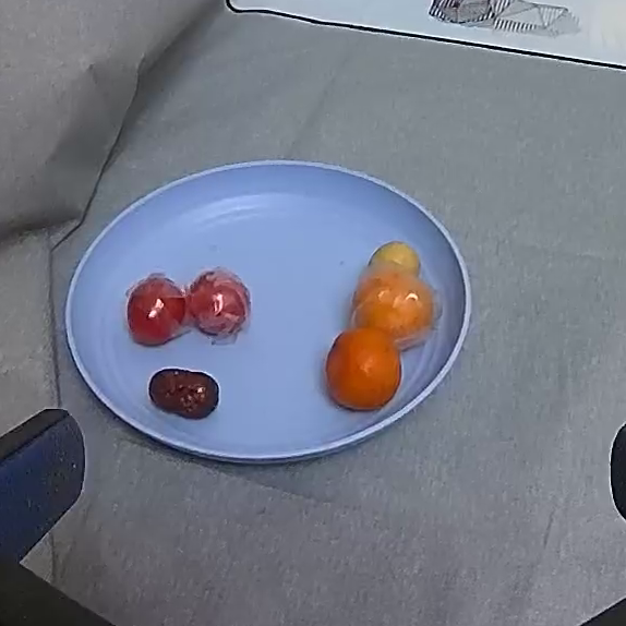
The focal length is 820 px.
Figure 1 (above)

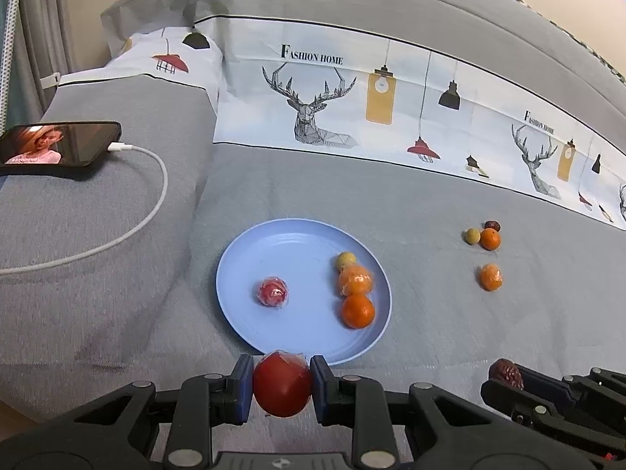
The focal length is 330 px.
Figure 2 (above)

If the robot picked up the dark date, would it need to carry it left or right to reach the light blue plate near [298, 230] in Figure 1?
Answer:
Right.
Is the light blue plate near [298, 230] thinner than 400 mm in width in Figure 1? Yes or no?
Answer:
Yes.
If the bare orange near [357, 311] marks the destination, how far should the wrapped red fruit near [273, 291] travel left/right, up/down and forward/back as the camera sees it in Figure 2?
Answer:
Right by 92 mm, down by 22 mm and forward by 0 mm.
